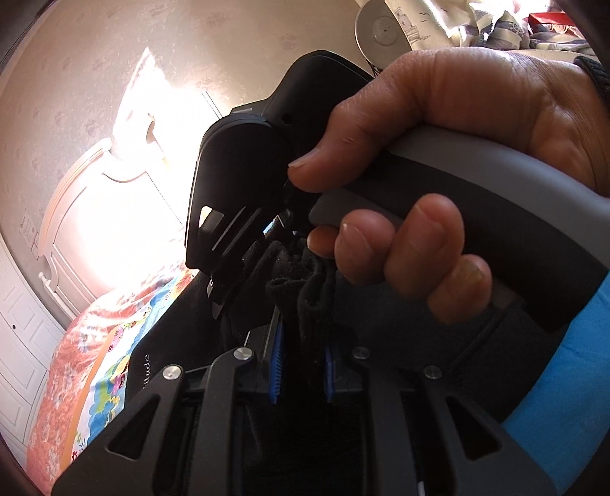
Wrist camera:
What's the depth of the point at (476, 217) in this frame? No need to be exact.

About 5 cm

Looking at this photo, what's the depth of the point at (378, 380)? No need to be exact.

About 6 cm

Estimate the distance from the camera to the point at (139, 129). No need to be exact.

About 67 cm

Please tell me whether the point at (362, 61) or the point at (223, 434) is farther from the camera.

The point at (362, 61)

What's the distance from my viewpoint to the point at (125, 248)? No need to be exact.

About 86 cm

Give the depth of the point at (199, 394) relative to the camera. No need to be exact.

About 6 cm

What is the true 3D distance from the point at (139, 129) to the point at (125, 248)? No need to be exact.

About 54 cm

